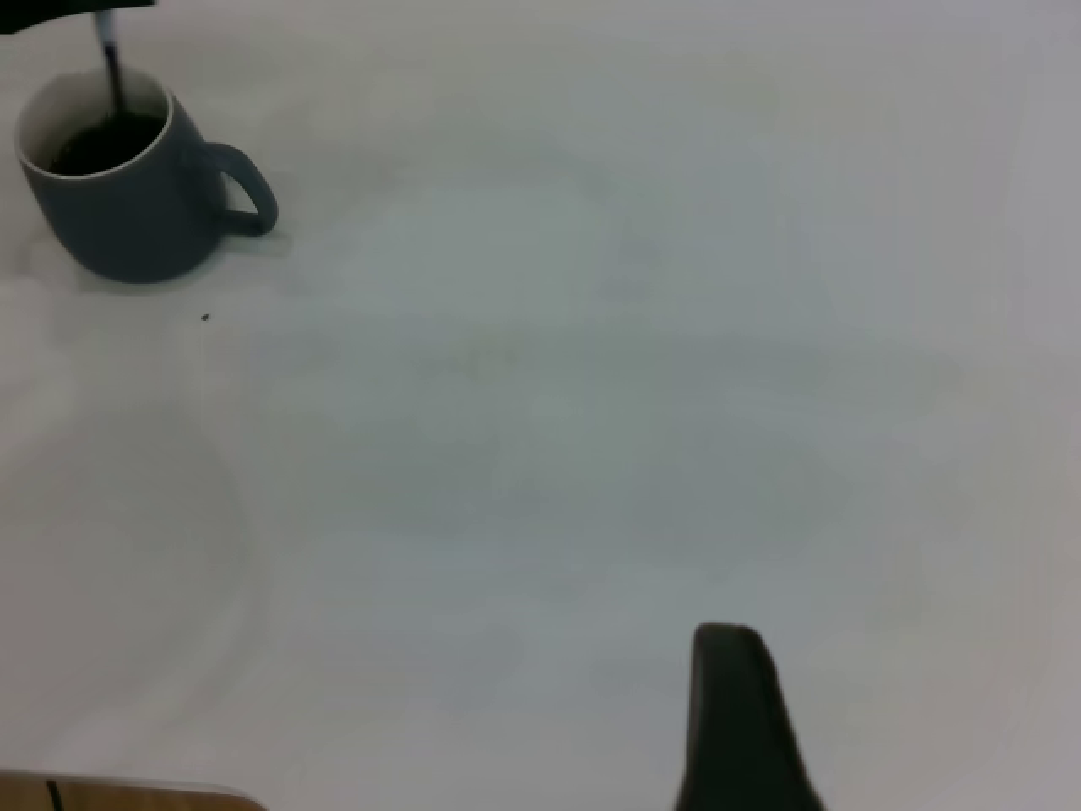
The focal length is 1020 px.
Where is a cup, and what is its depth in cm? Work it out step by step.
Location: (127, 210)
Edges: (44, 214), (199, 136)
Span in pixels = √((199 - 44)² + (214 - 136)²) = 174 px
Actual span ≈ 9.1 cm
Depth = focal length · actual span / span in pixels = 1020 · 9.1 / 174 = 53.3 cm
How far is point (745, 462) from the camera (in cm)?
52.2
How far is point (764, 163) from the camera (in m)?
0.623
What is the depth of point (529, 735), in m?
0.454
